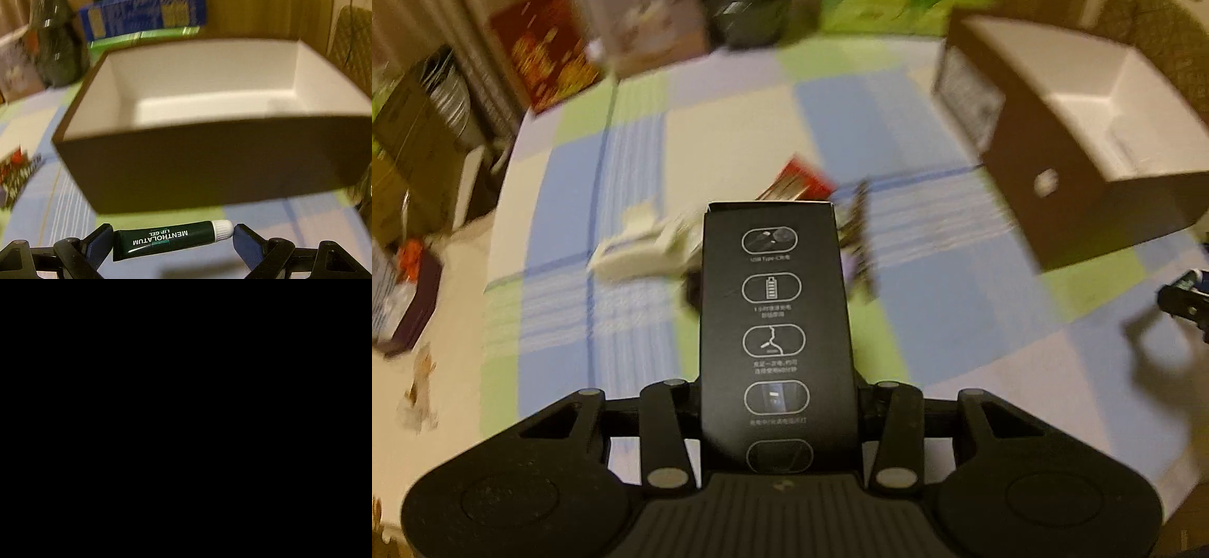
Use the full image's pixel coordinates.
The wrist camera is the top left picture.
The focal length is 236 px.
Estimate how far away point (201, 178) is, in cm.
21.7
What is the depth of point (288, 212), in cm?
23.9
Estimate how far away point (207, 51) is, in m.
0.345
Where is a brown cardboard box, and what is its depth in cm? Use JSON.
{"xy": [221, 161], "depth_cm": 20.1}
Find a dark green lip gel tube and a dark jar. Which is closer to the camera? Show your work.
Dark green lip gel tube: pixel (165, 240), depth ≈ 12.9 cm
Dark jar: pixel (58, 41), depth ≈ 43.8 cm
Comparison: 12.9 < 43.8
Closer: dark green lip gel tube
